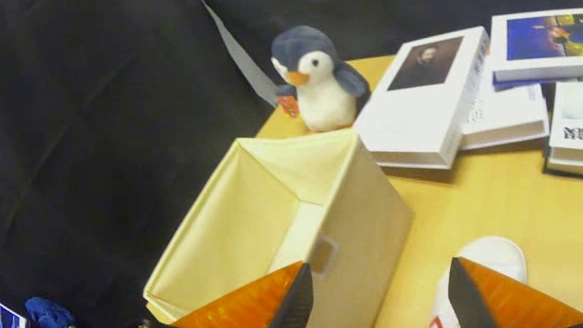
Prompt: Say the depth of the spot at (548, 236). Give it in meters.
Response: Approx. 0.260 meters

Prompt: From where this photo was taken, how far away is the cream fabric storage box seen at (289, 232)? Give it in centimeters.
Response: Approx. 49.4 centimeters

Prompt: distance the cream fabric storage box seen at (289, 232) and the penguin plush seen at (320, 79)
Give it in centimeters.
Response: Approx. 27.3 centimeters

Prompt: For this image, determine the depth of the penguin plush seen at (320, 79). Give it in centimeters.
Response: Approx. 49.3 centimeters

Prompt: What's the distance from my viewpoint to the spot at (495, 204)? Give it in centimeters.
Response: Approx. 32.3 centimeters

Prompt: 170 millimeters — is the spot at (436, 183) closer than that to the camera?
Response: Nope

